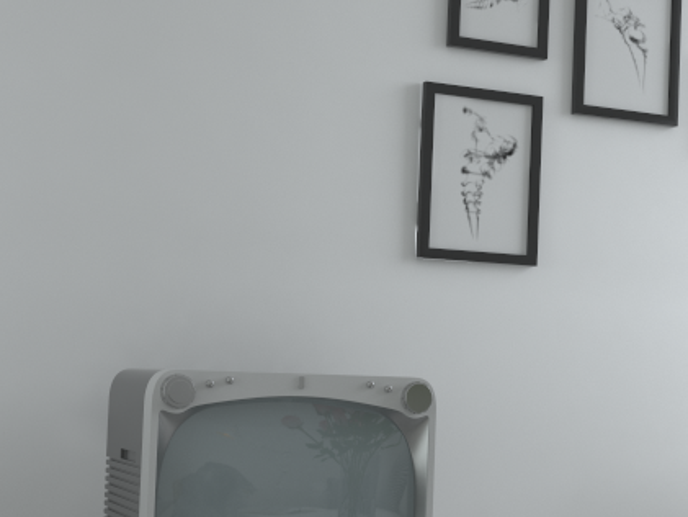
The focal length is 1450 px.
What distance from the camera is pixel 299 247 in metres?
2.43

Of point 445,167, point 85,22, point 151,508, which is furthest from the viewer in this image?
point 445,167

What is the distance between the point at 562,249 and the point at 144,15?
845mm

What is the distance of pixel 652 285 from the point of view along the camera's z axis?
268cm

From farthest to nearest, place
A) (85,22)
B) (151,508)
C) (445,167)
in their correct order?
(445,167)
(85,22)
(151,508)

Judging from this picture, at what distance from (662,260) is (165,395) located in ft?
3.78

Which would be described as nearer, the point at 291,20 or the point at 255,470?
the point at 255,470

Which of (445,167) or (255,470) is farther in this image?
(445,167)

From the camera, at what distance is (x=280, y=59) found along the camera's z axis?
244 cm

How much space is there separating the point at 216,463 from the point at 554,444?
83cm

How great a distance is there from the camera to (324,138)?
8.07 feet

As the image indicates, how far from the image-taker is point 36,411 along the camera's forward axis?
2.26m

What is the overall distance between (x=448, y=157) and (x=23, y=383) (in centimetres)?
81

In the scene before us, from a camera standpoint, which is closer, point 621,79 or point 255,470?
point 255,470

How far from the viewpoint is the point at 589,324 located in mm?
2629

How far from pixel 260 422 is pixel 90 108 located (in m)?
0.63

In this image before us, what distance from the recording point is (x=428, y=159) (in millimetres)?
2511

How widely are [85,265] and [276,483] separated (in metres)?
0.53

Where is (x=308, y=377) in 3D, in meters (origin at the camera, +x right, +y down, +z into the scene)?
(-0.05, 0.16, 2.01)

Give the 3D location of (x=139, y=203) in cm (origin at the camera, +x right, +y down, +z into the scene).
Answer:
(-32, -9, 234)

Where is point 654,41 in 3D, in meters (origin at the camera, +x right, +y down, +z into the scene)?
(0.58, -0.41, 2.71)

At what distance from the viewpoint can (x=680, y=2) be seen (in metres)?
2.73

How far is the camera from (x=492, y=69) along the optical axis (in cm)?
259
